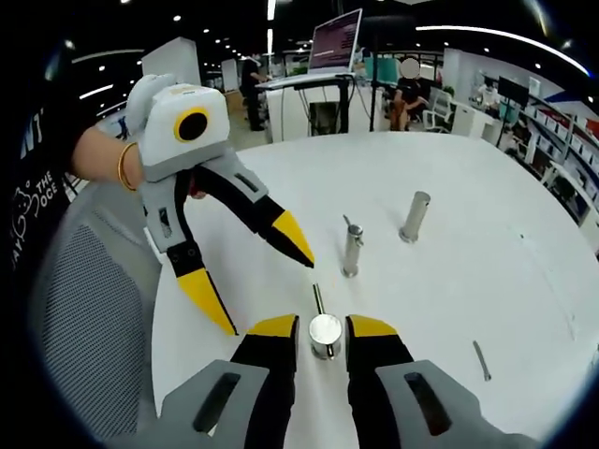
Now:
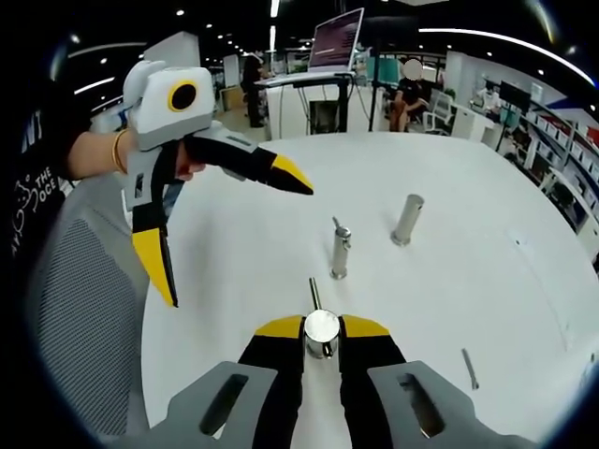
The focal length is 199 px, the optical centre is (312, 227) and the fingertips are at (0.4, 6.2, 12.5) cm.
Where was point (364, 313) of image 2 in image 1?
[372, 313]
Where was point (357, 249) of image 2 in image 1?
[368, 246]
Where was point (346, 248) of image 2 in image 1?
[359, 245]
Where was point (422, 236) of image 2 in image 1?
[429, 232]
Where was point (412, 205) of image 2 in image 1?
[419, 202]
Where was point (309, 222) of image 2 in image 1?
[318, 221]
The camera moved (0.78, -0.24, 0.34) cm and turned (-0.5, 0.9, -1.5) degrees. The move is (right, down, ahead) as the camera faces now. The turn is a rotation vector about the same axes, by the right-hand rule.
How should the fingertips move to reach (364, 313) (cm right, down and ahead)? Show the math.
Match in image 1: (372, 313)
Lens distortion: small
Without the rotation = (372, 313) rotated by (0.5, -0.9, 1.5) degrees = (366, 312)
Parallax in x = 366 - 364 = 2 px, too small to triangulate
Depth ≈ 16.9 cm
Right of the camera ≈ 4.9 cm
Down from the camera ≈ 8.1 cm
Offset = (right, down, depth) - fingertips = (4.9, 8.1, 16.9) - (0.4, 6.2, 12.5) = (4.5, 1.9, 4.4) cm
Would closing now pinch that exact spot? no
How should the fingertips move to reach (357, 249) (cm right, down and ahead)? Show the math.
Match in image 1: (368, 246)
Lens distortion: small
Without the rotation = (368, 246) rotated by (0.5, -0.9, 1.5) degrees = (364, 246)
Parallax in x = 364 - 357 = 7 px, too small to triangulate
Depth ≈ 22.4 cm
Right of the camera = (x - centre x) * depth / focal length = (357 - 312) * 22.4 / 199 = 5.1 cm
Down from the camera = (y - centre y) * depth / focal length = (249 - 227) * 22.4 / 199 = 2.5 cm
Offset = (right, down, depth) - fingertips = (5.1, 2.5, 22.4) - (0.4, 6.2, 12.5) = (4.7, -3.7, 9.9) cm
Would closing now pinch that exact spot? no
